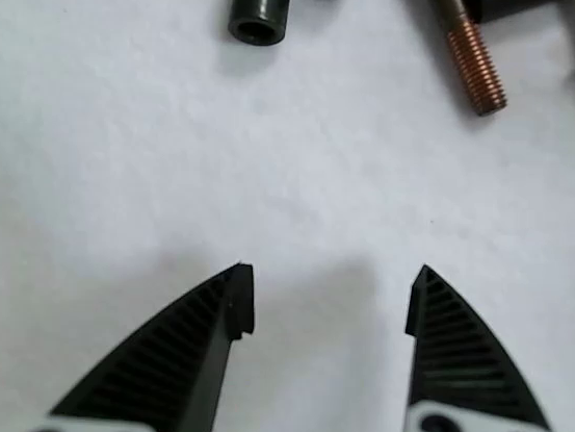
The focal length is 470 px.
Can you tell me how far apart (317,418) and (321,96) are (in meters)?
0.10

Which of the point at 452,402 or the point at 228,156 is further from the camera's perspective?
the point at 228,156

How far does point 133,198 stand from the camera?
14.5 centimetres

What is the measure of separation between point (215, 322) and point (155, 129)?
70mm

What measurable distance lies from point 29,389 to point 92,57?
105mm

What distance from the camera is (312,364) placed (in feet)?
0.45

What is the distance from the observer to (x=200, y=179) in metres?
0.14

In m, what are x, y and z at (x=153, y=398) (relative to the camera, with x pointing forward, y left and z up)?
(0.085, 0.024, -0.033)

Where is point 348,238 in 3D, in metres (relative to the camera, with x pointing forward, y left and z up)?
(0.141, -0.018, -0.007)

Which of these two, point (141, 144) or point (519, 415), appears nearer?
point (519, 415)

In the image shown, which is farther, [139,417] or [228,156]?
[228,156]

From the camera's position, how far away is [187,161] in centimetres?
14.6

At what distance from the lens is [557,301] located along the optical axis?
13.8 centimetres

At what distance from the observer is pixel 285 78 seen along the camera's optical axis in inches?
5.78

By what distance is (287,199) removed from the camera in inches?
5.66

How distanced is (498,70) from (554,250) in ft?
0.18

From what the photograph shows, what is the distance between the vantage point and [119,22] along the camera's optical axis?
14.9 centimetres

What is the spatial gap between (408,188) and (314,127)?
3.4 cm

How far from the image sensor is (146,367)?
0.300 feet

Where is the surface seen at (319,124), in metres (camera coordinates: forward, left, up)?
(0.145, -0.010, 0.028)
